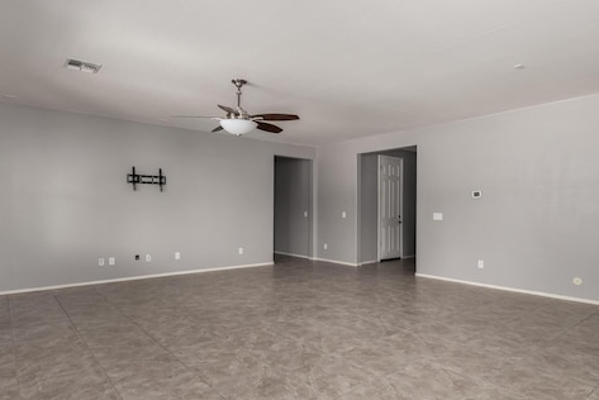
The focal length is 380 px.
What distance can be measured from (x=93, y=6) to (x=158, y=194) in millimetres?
4342

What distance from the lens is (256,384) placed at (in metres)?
2.72

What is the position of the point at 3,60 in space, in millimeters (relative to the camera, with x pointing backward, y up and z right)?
(-3950, 1411, -2999)

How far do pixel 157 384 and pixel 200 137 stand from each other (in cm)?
543

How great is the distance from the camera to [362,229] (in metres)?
8.49

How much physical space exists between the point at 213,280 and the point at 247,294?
1261 millimetres

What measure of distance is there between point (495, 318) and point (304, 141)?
211 inches

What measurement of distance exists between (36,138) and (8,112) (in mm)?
477

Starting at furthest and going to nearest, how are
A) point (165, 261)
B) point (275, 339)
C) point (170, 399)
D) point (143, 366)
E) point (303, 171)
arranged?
1. point (303, 171)
2. point (165, 261)
3. point (275, 339)
4. point (143, 366)
5. point (170, 399)

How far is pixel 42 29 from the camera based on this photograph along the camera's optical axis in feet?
10.8

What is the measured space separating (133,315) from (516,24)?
4.78 meters

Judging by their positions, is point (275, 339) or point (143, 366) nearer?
point (143, 366)

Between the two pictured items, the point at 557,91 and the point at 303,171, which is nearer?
the point at 557,91

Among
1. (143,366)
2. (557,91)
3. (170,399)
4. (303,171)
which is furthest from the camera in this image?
(303,171)

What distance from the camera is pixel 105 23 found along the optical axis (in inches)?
125

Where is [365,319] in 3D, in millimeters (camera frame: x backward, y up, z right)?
(-4314, -1360, 746)

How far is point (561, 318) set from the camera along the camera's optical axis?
14.2 feet

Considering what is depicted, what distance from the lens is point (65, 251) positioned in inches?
235

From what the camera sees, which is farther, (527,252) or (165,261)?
(165,261)

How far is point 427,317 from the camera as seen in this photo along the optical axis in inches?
173

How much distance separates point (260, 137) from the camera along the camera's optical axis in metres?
7.96

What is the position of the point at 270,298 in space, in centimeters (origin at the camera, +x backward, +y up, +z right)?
(-533, -138, -41)

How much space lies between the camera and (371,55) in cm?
378
